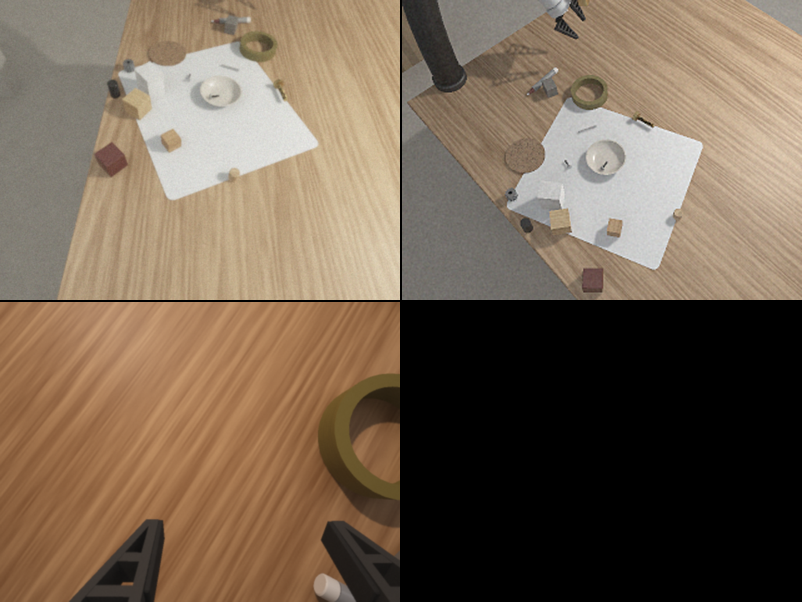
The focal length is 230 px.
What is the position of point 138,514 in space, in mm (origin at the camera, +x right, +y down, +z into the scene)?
(-50, 51, 184)

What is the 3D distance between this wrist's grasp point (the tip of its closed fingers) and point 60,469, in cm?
16.7

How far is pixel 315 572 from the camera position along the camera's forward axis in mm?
180

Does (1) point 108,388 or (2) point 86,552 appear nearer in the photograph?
(2) point 86,552

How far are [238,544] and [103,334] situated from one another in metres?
0.217

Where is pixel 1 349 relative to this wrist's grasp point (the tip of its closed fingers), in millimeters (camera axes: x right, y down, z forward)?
(-193, -120, 116)

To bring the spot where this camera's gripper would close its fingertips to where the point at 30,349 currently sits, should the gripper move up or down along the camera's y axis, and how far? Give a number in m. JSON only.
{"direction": "up", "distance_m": 0.121}

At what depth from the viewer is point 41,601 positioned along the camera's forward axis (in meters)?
0.173

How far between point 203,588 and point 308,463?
133 millimetres

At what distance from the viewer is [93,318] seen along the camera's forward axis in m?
0.209

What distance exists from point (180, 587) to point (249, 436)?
5.20 inches

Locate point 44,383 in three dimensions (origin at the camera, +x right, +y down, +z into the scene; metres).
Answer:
(-0.136, -0.060, 0.199)

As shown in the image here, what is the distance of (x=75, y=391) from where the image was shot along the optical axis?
0.198 meters

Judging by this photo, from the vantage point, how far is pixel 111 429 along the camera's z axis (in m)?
0.194

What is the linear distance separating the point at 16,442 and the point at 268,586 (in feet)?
0.775

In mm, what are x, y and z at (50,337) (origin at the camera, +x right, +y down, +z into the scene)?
(-135, -103, 206)

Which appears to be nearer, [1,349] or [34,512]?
[34,512]

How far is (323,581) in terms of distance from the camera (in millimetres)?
168

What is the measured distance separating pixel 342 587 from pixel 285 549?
4.4 cm

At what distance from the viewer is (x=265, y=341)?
8.21 inches

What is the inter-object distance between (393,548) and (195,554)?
0.159 meters

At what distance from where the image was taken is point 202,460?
0.191 metres

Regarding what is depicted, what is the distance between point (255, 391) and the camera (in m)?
0.201

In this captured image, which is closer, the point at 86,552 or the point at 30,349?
the point at 86,552
